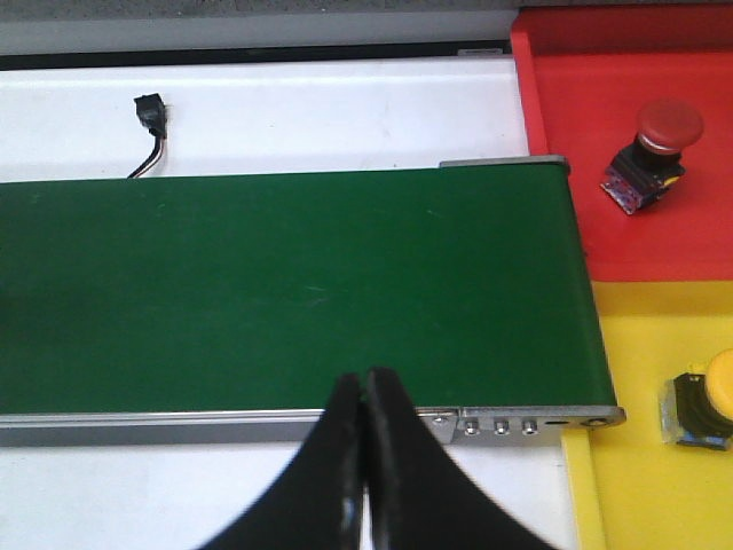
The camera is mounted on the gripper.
After a horizontal flip of this photo, the gripper would be on which side of the red-capped button located at 670,125: right or left?
right
Suppose the planner flips the frame vertically. Which side, left or right, holds the red-capped button located at 670,125?
right
